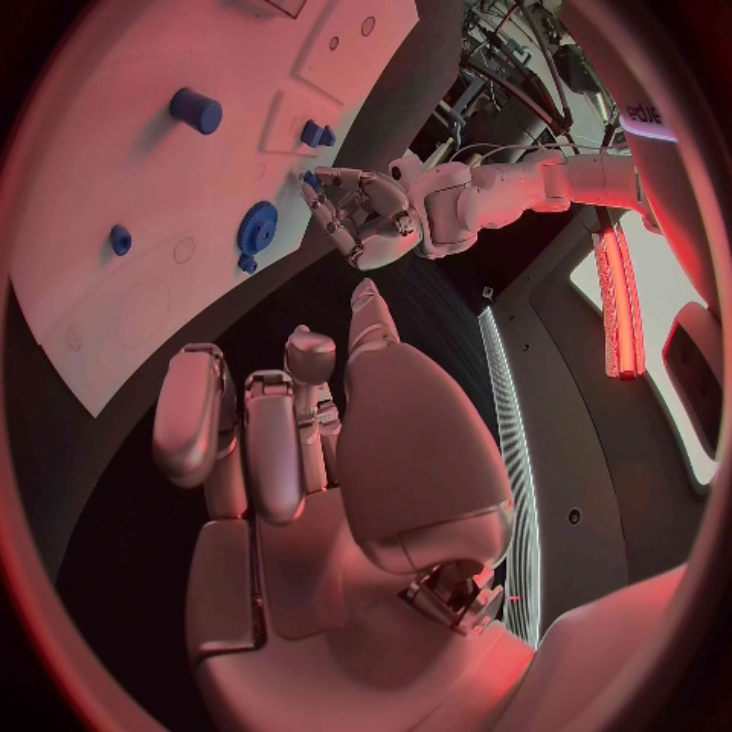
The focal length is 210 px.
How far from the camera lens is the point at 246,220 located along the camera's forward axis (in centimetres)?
19.2

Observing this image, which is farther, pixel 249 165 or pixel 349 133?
pixel 349 133

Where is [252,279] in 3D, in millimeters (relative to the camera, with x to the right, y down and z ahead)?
(-177, -111, 299)

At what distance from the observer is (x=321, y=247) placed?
1.698 feet

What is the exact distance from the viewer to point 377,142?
346 mm

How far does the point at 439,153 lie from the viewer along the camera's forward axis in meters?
1.142

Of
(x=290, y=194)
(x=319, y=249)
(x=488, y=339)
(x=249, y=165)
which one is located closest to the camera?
(x=249, y=165)

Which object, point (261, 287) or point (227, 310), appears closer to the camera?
point (227, 310)

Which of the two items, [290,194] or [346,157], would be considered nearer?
[290,194]

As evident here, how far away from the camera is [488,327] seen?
2.491 m

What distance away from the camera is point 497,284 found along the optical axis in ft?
8.187

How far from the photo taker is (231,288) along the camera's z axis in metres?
0.250

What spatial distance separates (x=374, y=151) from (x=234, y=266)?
0.373m

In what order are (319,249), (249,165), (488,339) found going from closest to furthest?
(249,165), (319,249), (488,339)

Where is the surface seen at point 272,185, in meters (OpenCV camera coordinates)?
(-0.105, -0.172, 0.197)

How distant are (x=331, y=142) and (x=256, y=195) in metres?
0.106

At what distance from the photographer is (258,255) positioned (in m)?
0.266

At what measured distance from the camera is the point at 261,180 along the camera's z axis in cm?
17.7

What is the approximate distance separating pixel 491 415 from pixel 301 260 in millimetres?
1974

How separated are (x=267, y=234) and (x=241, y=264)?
47 mm

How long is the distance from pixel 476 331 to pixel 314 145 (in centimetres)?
273.7

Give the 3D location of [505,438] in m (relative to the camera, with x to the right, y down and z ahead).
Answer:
(1.380, 0.564, 1.611)

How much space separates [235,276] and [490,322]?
3022 mm
